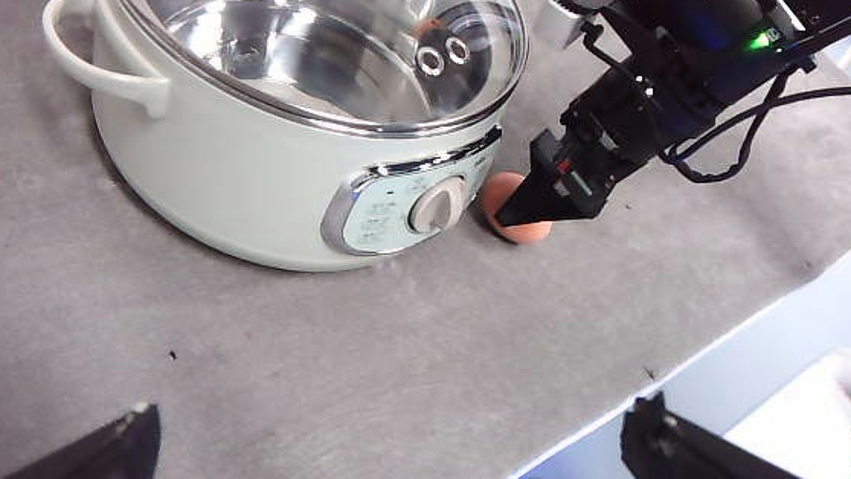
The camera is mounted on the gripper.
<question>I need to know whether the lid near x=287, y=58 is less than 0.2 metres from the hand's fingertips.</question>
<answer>Nope.</answer>
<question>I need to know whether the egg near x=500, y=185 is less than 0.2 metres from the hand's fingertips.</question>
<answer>Nope.</answer>
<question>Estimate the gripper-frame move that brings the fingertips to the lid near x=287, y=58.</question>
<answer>Left by 0.074 metres, up by 0.050 metres and forward by 0.385 metres.</answer>
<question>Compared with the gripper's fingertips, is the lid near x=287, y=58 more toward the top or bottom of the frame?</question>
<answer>Top.</answer>
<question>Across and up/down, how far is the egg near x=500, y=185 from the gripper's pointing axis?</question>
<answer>Right by 0.077 metres and down by 0.038 metres.</answer>
